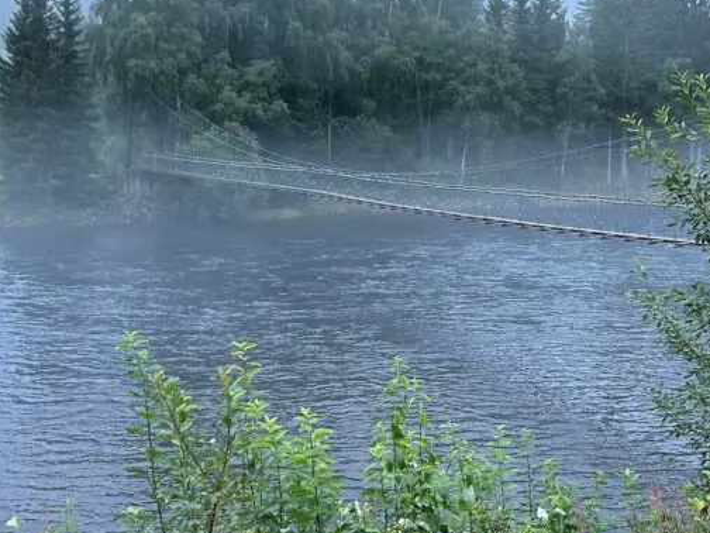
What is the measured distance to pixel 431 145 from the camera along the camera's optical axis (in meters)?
50.7

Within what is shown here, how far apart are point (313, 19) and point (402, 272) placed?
24779mm

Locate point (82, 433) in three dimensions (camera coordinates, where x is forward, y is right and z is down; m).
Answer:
(13.70, -3.65, 2.25)

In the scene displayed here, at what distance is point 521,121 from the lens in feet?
165

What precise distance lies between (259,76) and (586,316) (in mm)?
30347

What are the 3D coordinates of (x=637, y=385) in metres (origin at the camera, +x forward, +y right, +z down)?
(14.55, 4.29, 1.81)

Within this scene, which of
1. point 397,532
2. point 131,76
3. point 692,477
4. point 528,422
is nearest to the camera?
point 397,532

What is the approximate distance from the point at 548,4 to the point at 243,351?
172 feet

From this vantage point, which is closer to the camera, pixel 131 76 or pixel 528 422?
pixel 528 422

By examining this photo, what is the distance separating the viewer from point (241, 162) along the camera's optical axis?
4224 cm

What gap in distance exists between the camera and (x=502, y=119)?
5001 cm

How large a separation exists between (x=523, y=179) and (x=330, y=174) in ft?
34.6

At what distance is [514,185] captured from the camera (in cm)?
4265

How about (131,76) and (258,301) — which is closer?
(258,301)

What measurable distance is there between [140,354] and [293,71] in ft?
153

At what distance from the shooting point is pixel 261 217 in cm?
4147

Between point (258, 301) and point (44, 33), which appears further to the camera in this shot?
point (44, 33)

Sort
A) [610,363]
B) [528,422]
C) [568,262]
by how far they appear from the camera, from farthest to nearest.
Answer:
[568,262]
[610,363]
[528,422]

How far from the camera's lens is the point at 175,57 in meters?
44.9

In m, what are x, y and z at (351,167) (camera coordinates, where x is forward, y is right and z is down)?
(49.00, -0.13, -4.99)

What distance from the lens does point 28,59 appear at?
4786 cm

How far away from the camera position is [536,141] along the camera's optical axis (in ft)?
165

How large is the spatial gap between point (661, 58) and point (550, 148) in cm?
745
